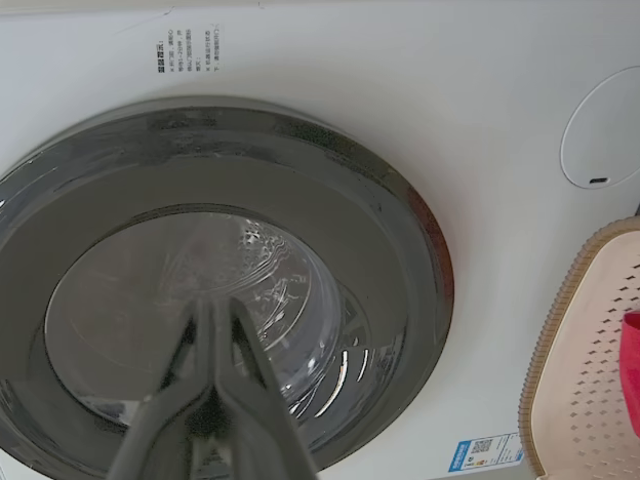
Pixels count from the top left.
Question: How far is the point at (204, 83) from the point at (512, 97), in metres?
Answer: My estimate is 0.251 metres.

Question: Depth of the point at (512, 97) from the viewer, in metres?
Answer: Somewhere near 0.446 metres.

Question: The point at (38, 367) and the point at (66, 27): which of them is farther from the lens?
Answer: I'd go with the point at (38, 367).

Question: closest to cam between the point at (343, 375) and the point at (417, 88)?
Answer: The point at (417, 88) is in front.

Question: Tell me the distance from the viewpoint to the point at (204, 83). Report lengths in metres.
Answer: Its depth is about 0.366 metres.

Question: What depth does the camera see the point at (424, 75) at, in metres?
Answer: It's roughly 0.413 metres from the lens.

